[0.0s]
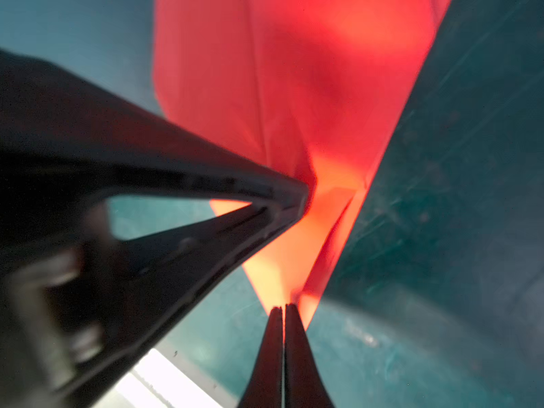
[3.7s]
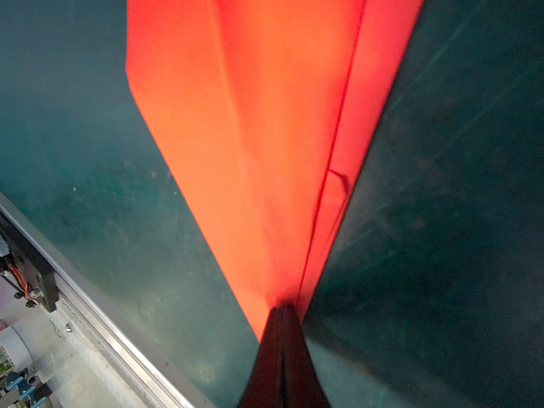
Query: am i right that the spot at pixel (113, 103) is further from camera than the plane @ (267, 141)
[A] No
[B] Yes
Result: B
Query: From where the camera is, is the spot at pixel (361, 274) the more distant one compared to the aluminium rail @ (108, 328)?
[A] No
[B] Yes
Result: A
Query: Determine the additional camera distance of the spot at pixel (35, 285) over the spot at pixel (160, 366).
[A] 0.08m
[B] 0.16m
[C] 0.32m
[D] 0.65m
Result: A
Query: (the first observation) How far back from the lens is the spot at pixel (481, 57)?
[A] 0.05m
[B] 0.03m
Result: A
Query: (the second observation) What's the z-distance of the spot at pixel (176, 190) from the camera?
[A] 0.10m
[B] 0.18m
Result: A
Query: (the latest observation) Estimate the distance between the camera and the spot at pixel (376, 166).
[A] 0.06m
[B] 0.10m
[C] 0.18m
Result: A
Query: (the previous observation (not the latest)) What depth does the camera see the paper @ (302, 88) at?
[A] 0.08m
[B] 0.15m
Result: A
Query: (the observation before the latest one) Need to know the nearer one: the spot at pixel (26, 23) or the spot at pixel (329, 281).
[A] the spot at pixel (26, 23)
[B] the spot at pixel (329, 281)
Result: B
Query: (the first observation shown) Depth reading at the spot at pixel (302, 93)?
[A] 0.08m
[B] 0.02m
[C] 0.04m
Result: A
